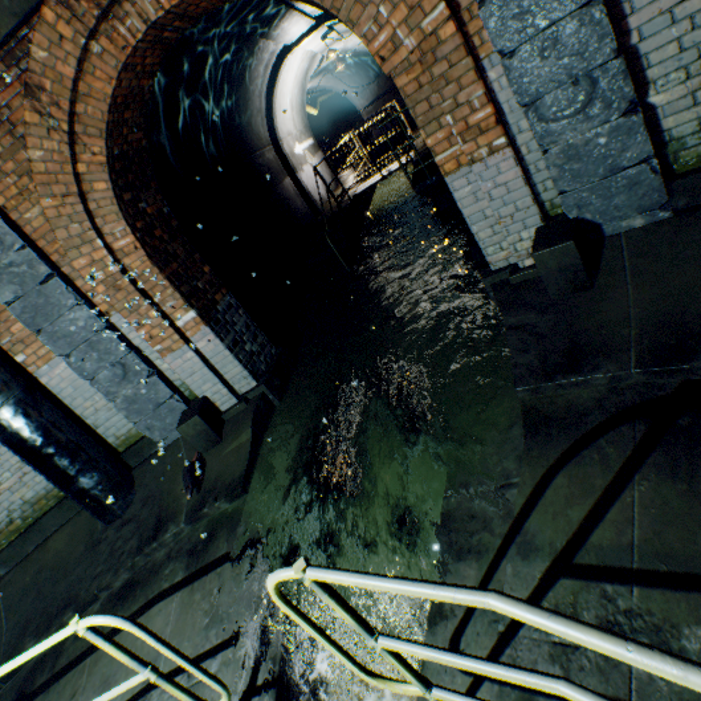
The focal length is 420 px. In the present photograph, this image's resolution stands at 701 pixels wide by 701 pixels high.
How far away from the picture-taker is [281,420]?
538 centimetres

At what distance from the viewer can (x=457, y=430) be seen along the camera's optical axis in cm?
358

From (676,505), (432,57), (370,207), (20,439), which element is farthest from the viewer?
(370,207)

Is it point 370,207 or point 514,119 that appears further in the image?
point 370,207

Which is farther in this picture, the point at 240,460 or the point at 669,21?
the point at 240,460

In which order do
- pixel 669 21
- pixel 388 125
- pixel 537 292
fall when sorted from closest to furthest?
pixel 669 21
pixel 537 292
pixel 388 125

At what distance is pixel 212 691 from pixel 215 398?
10.4 feet

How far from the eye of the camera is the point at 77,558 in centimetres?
507

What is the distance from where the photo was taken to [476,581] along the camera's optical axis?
2530mm

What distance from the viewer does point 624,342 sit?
3023 millimetres

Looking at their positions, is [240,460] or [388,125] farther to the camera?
[388,125]

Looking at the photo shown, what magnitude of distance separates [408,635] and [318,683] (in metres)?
0.76

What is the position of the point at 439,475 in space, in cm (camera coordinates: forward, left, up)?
(350, -71, -100)

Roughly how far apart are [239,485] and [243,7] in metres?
6.80

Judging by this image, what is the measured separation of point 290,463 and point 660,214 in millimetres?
3992

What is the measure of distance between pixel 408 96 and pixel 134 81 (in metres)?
2.87

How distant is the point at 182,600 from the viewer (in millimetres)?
3769

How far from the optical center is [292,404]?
5.59 metres

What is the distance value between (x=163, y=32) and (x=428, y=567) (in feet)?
17.3

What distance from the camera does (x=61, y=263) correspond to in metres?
4.68

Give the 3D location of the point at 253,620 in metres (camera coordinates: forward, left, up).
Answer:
(3.24, 0.72, -2.00)

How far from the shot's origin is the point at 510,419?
3269 mm

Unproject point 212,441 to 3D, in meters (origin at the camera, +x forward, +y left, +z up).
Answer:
(5.18, 1.68, -1.10)
